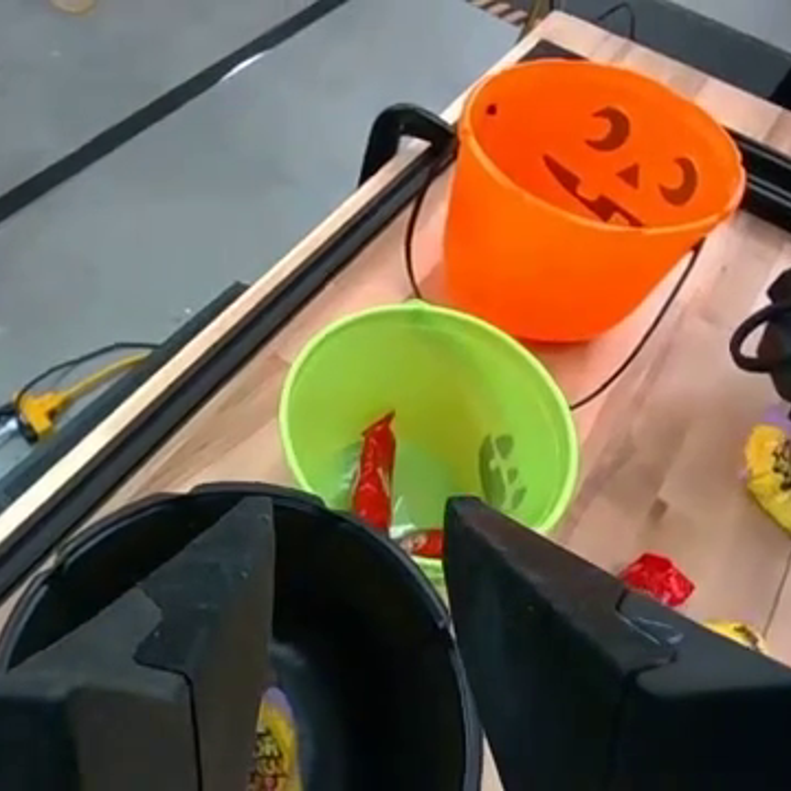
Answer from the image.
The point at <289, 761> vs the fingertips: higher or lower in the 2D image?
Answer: The point at <289, 761> is lower in the 2D image.
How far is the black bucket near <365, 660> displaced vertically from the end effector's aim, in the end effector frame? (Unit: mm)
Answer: From the hand camera's perspective, the black bucket near <365, 660> is offset from the gripper centerline by 178 millimeters down.
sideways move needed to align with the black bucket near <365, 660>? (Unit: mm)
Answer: The left/right displacement of the black bucket near <365, 660> relative to the tool tip is 23 millimeters right.
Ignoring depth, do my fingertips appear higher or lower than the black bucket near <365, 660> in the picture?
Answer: The fingertips are higher in the picture.
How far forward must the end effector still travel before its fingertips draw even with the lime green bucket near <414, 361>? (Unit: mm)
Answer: For the fingertips to be even with the lime green bucket near <414, 361>, the arm must advance 298 millimeters.
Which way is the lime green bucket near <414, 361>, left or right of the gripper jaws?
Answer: Horizontally, the lime green bucket near <414, 361> is offset from the gripper to the right.
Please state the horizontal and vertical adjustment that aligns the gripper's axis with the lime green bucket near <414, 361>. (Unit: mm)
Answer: In the tool frame, pointing the fingers straight at the lime green bucket near <414, 361> calls for a shift of 57 millimeters right and 63 millimeters down.
